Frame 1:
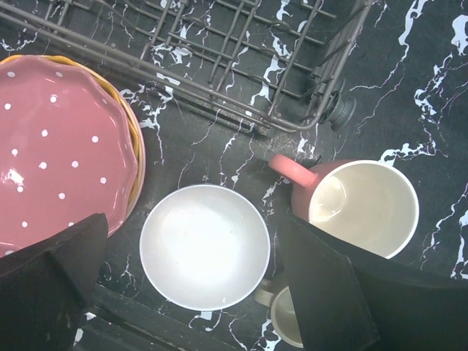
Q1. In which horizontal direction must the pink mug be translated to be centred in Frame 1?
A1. Left

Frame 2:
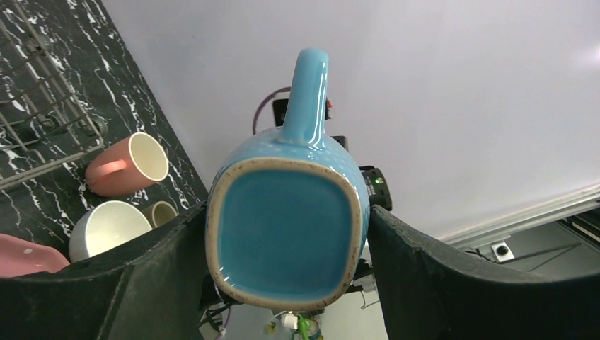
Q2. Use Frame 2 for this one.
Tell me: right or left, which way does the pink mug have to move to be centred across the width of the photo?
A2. Right

